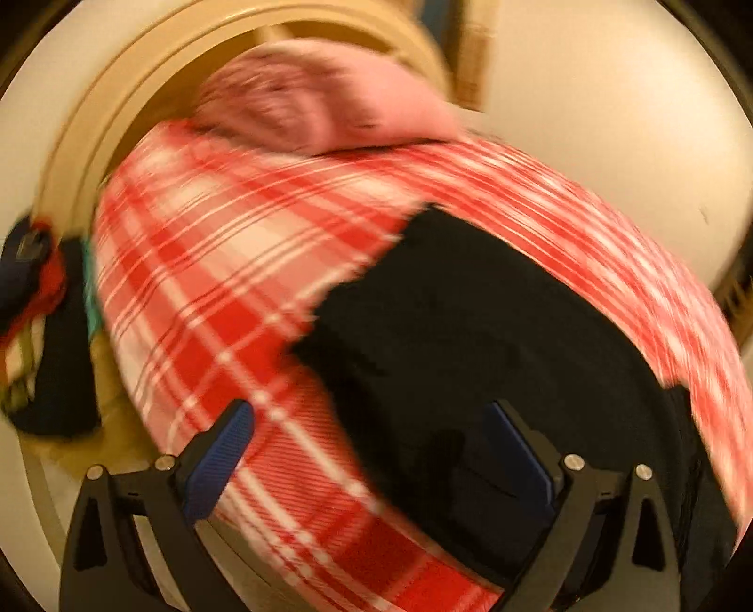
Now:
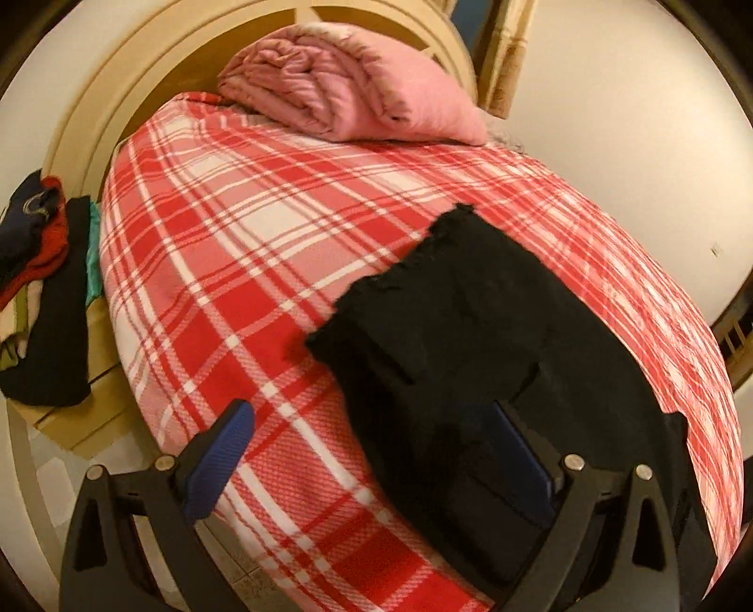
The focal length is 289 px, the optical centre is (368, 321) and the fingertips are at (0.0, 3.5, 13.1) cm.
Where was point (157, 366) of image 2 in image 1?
[160, 386]
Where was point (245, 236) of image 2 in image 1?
[231, 257]
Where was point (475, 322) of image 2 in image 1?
[453, 316]
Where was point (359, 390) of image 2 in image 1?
[345, 391]
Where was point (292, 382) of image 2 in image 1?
[283, 387]
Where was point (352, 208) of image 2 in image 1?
[329, 219]
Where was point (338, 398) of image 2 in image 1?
[326, 399]
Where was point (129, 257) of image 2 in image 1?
[126, 287]
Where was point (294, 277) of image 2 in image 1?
[278, 291]
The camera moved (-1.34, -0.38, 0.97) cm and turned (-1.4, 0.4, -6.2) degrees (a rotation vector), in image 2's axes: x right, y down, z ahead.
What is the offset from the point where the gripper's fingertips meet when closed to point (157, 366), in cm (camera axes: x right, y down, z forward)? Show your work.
In image 1: (160, 386)
Lens distortion: large, but it has little effect on this depth
Corrected for the turn = (160, 386) rotated by (1.4, -0.4, 6.2) degrees = (152, 356)
Parallax in y = 356 − 366 = -10 px
Pixels from centre = 356 − 321 = 35 px
Depth = (focal length × move down − pixels from centre × move ahead) / parallax = (289 × (-0.38) − 35 × 0.97) / (-10) = (-109.82 − 33.95) / (-10) = -143.77 / (-10) = 14.4 cm
Right of the camera ≈ -13.2 cm
Down from the camera ≈ 2.8 cm
Offset = (right, down, depth) − fingertips = (-13.2, 2.8, 14.4) − (0.0, 3.5, 13.1) = (-13.2, -0.7, 1.3) cm
Would closing now pinch that exact spot? no
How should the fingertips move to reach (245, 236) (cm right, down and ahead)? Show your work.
In image 1: (231, 257)
Lens distortion: too large to triangulate
Depth by eye ≈ 20.6 cm
Right of the camera ≈ -9.6 cm
Down from the camera ≈ -6.7 cm
Offset = (right, down, depth) − fingertips = (-9.6, -6.7, 20.6) − (0.0, 3.5, 13.1) = (-9.6, -10.2, 7.5) cm
Would closing now pinch that exact spot? no
